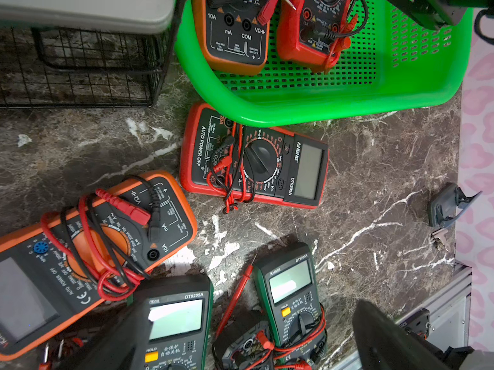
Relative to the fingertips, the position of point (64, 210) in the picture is higher.
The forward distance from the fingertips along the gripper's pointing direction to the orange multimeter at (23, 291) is 0.049 m.
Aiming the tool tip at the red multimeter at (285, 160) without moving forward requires 0.040 m to the right and 0.003 m up.
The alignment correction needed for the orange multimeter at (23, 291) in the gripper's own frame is 0.171 m to the left and 0.048 m down.
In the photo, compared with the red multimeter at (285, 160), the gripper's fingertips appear lower.
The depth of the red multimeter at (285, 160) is 0.257 m.
